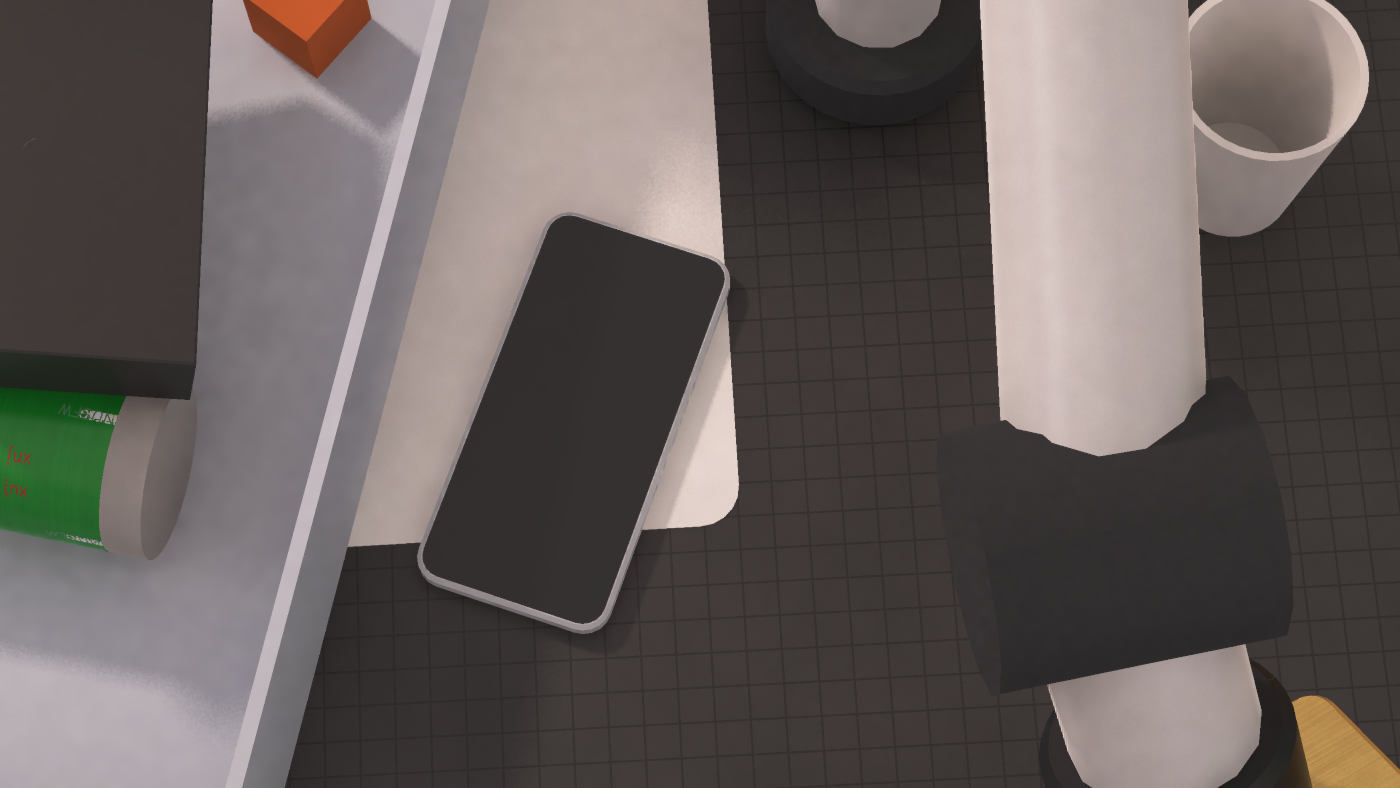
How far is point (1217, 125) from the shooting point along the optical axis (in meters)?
1.189

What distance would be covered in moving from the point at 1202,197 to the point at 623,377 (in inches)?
8.78

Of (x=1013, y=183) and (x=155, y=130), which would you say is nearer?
(x=1013, y=183)

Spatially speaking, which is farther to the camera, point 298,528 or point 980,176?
point 980,176

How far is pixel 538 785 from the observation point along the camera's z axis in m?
1.111

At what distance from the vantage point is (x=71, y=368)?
42.10 inches

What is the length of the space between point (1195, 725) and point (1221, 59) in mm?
450

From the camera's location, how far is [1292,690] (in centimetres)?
112.0

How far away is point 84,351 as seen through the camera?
1062mm

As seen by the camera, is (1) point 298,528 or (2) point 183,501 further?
(2) point 183,501

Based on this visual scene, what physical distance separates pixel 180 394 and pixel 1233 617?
484 millimetres

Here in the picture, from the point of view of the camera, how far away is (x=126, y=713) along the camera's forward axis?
111.7cm

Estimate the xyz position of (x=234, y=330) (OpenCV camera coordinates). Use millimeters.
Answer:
(-174, -24, 1165)

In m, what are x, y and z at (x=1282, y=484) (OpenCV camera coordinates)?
(0.214, 0.033, 1.146)

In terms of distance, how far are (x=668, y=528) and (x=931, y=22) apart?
8.45 inches

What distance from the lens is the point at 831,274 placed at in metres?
1.174

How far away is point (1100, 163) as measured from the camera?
2.347 feet
